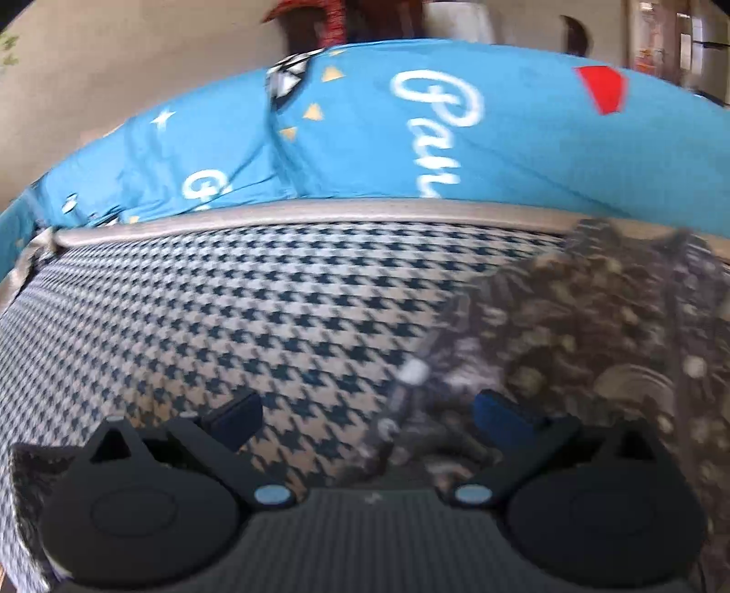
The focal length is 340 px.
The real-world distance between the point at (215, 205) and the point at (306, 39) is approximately 54 inches.
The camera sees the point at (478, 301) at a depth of 8 inches.
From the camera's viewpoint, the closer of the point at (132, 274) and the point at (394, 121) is the point at (394, 121).
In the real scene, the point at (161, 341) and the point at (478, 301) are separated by 10 inches, point to point.
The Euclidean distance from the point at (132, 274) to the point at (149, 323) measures 5 inches.
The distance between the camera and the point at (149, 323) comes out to 11 inches.
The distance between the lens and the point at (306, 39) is 45 inches.
